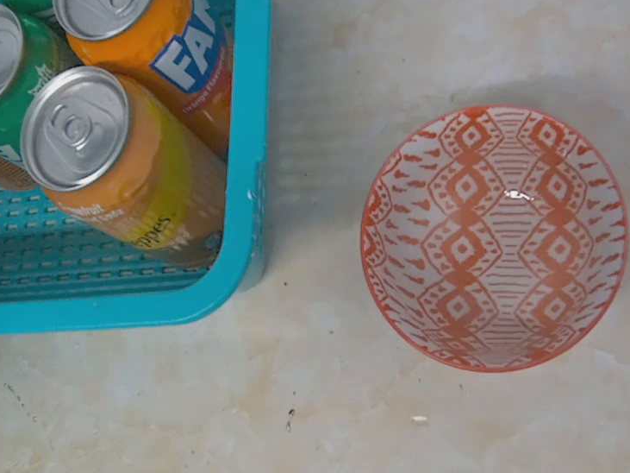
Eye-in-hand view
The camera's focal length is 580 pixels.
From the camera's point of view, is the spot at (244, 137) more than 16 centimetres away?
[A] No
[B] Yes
[B]
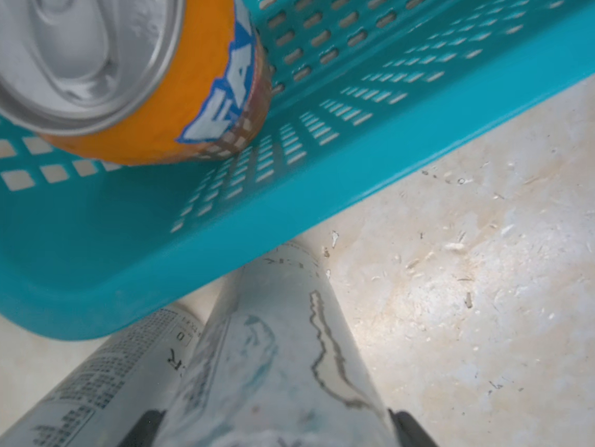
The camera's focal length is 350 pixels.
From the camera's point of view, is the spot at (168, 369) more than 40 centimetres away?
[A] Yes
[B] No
[B]
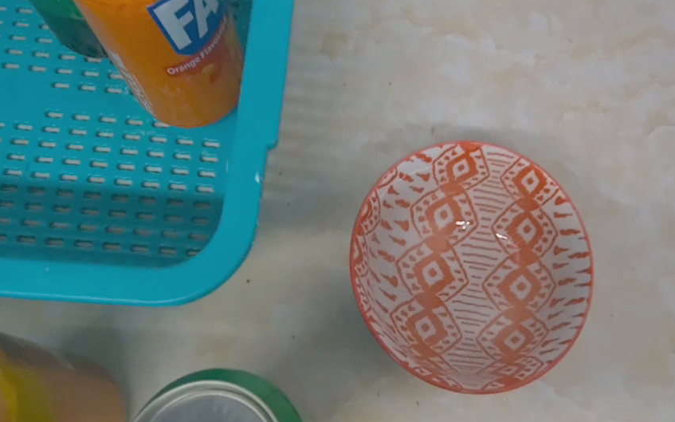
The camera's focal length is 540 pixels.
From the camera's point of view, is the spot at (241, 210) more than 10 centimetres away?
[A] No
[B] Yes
[B]
